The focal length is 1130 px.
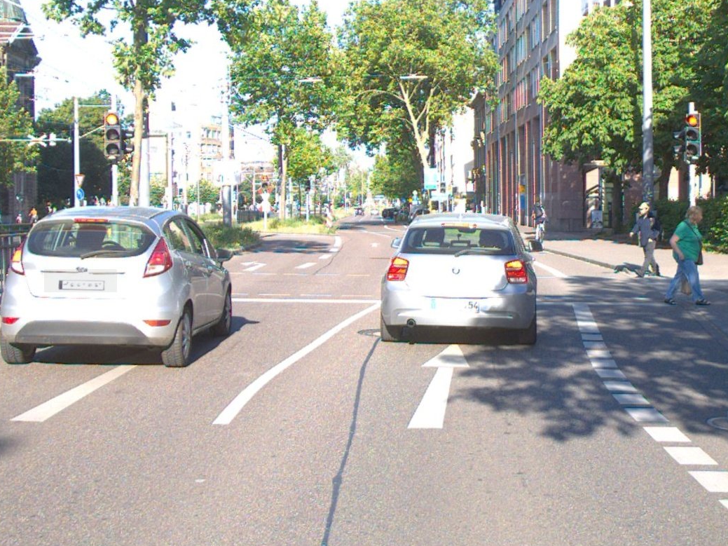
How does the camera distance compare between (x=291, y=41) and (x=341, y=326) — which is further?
(x=291, y=41)

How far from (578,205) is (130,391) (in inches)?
2261

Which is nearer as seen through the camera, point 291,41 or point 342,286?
point 342,286

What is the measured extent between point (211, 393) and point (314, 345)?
10.4 feet

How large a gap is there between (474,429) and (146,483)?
254cm

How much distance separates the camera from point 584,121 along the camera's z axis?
1699 inches

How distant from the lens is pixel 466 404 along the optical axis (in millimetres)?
9039

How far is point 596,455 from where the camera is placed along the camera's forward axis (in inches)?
288

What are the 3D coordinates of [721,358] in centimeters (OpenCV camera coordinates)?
(373, 86, 1161)

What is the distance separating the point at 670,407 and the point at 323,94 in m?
61.6

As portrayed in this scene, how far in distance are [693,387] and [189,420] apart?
443 cm

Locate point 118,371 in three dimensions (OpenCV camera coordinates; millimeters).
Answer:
(-2230, 849, 10655)

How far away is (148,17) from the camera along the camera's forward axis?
28.4 meters

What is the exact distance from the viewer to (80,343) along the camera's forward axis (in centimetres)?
1027

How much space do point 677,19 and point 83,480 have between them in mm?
39397

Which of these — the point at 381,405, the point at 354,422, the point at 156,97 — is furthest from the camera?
the point at 156,97

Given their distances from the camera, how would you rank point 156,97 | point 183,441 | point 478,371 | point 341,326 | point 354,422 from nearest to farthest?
point 183,441 → point 354,422 → point 478,371 → point 341,326 → point 156,97

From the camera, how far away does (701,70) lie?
36592 millimetres

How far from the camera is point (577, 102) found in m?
44.3

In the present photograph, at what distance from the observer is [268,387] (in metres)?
9.96

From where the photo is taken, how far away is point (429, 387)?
388 inches

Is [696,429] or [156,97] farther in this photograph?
[156,97]

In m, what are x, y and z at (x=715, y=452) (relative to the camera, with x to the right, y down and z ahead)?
(2.29, 1.12, 7.28)
